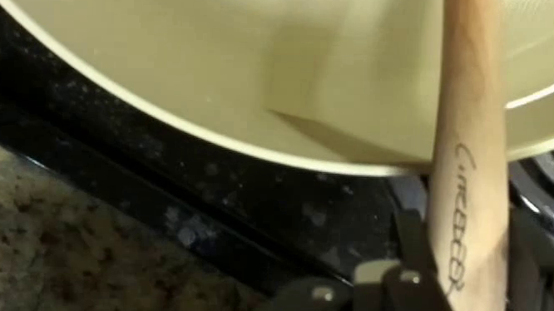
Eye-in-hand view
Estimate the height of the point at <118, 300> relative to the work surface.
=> 0.0 centimetres
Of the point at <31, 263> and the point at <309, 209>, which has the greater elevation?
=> The point at <309, 209>
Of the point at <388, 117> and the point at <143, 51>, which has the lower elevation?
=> The point at <388, 117>
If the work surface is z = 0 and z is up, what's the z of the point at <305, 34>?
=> 7.1 centimetres
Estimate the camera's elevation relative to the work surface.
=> 29.7 centimetres
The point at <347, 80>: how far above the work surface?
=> 7.2 centimetres
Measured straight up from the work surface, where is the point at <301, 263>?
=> 5.7 centimetres
